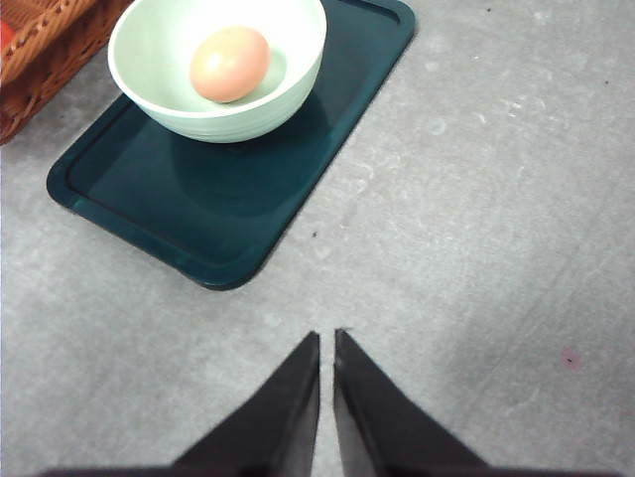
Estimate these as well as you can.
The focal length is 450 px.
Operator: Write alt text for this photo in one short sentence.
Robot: A brown egg sits in a pale green bowl on a dark tray, with part of a woven basket beside it on a grey surface.
Operator: What distance is the tray at x=150, y=190 from the camera at? I need it in millimeters. Answer in JSON.
Robot: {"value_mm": 296}
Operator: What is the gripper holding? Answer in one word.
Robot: Nothing
Operator: What distance is pixel x=615, y=329 from the camera at? I need it in millimeters. Answer in JSON.
Robot: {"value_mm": 247}
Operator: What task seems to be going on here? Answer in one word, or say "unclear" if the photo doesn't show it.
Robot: Unclear
